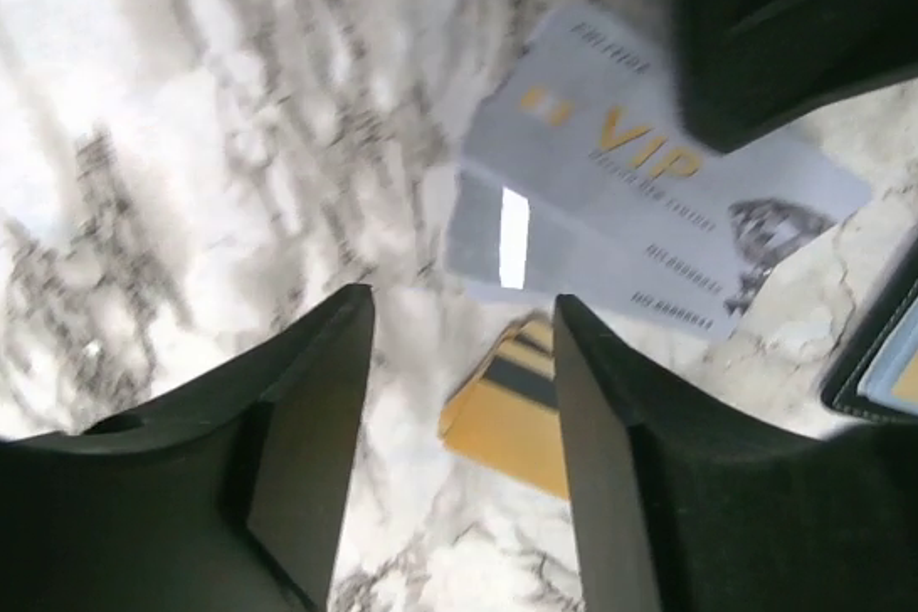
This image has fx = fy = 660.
camera fixed. does the pale grey-blue credit card near [649, 195] move left or right to get centred horizontally?
(A) right
(B) left
B
Compared with the gold-tan card near [515, 406], is the gripper farther left?
(A) No
(B) Yes
B
Using the pale grey-blue credit card near [649, 195] as the origin, is the gold-tan card near [515, 406] up or down along the image's vertical axis?
(A) down
(B) up
A
Moving forward 21 mm, would the gripper's fingertips go farther than the pale grey-blue credit card near [649, 195]?
(A) Yes
(B) No
B
